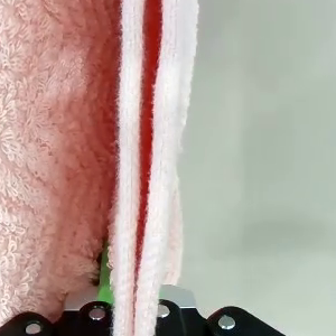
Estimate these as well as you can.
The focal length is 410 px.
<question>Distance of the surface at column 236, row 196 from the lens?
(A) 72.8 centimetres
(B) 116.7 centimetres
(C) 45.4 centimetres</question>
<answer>C</answer>
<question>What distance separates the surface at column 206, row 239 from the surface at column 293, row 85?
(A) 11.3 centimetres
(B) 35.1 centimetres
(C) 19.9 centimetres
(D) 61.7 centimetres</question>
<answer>C</answer>
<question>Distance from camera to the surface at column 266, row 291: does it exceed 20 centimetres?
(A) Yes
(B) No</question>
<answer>A</answer>
